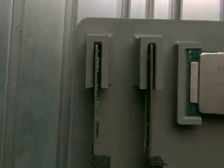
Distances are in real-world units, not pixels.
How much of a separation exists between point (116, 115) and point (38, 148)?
0.063m

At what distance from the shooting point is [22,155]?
238 mm

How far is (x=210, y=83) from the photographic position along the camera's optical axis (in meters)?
0.218

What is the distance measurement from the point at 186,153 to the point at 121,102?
0.061 m

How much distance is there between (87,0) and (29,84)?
0.077 metres

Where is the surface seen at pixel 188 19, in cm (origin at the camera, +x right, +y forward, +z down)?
(5.8, 23.4, -5.0)

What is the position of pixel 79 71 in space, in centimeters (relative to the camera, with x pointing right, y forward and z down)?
(-2.4, 23.2, -1.0)

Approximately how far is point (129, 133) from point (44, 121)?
6.3 cm

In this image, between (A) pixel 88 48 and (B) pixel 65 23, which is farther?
(B) pixel 65 23

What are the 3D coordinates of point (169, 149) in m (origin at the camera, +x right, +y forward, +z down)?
(0.042, 0.234, 0.047)

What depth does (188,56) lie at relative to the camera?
220 millimetres

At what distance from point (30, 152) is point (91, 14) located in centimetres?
11.3

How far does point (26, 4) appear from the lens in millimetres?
229

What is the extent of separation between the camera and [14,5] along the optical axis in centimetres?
23.1

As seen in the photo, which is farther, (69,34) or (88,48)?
(69,34)

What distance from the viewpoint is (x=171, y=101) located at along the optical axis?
0.759 ft

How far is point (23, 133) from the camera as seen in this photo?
23.7cm

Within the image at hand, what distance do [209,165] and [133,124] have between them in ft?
0.210

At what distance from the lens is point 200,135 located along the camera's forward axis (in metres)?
0.234

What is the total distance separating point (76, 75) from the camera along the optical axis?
233 mm
